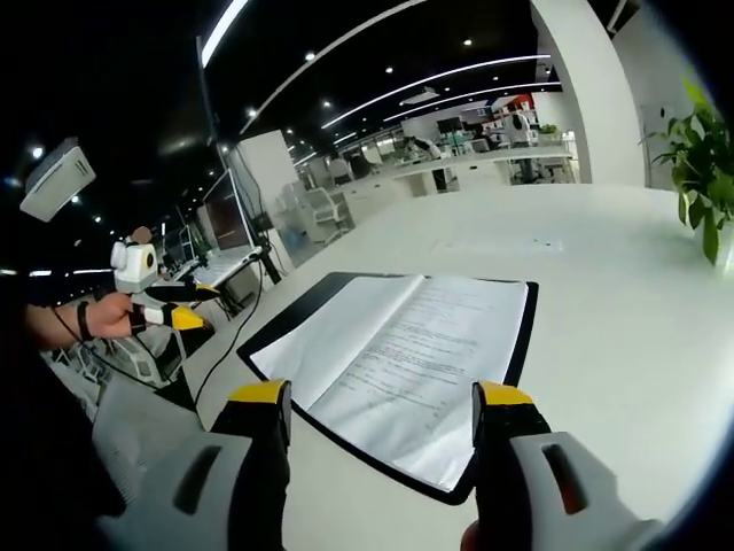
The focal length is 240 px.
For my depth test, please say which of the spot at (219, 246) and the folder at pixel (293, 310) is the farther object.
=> Looks like the spot at (219, 246).
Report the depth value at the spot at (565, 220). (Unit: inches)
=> The spot at (565, 220) sits about 17.6 inches away.
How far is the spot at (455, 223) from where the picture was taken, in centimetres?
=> Estimated at 65.3 centimetres.
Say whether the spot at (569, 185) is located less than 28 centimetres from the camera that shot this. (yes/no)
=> no
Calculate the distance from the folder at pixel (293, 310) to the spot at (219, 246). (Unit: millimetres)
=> About 530 millimetres, straight-line.
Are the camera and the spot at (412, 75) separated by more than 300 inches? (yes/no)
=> no
